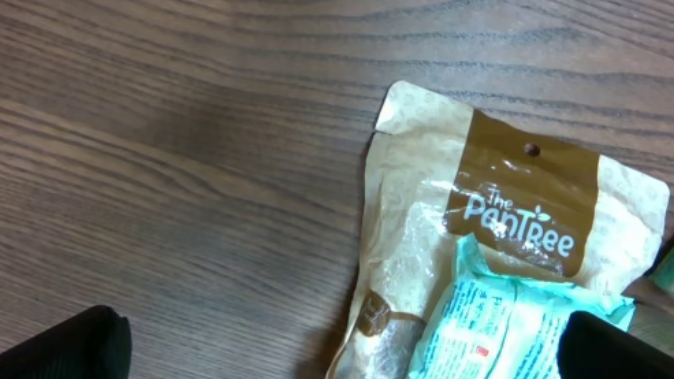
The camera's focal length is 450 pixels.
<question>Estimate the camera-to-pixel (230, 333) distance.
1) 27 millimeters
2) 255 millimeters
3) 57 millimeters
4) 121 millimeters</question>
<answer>2)</answer>
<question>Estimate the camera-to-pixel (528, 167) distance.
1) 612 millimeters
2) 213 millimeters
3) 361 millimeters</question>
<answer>2)</answer>
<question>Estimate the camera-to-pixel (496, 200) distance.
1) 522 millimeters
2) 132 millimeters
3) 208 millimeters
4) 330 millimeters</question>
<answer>3)</answer>
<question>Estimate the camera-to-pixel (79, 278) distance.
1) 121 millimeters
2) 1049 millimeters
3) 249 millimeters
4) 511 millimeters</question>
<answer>3)</answer>
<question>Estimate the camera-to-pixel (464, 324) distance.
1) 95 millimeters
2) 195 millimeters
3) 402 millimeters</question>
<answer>2)</answer>
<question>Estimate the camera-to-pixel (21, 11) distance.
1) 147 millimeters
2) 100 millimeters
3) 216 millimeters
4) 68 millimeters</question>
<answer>3)</answer>
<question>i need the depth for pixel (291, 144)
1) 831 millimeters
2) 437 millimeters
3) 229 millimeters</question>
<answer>3)</answer>
